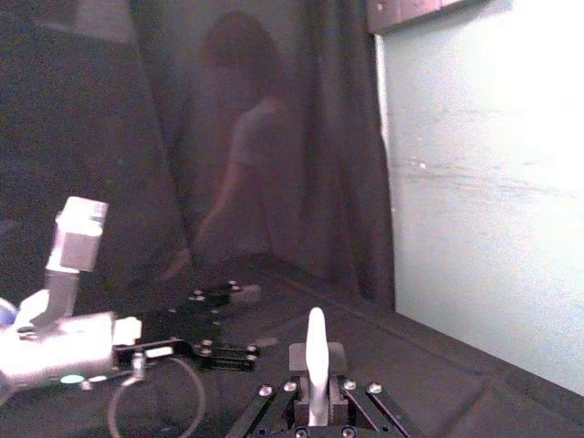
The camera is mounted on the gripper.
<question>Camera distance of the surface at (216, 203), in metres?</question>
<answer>approx. 0.801m</answer>
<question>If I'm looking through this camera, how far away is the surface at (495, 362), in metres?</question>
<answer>approx. 0.428m</answer>
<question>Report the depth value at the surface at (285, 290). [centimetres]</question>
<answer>approx. 67.1cm</answer>
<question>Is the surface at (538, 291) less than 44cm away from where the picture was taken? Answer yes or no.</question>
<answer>no</answer>
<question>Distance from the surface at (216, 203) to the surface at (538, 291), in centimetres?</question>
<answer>approx. 66.0cm</answer>
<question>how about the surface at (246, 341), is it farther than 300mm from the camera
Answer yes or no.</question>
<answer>yes</answer>
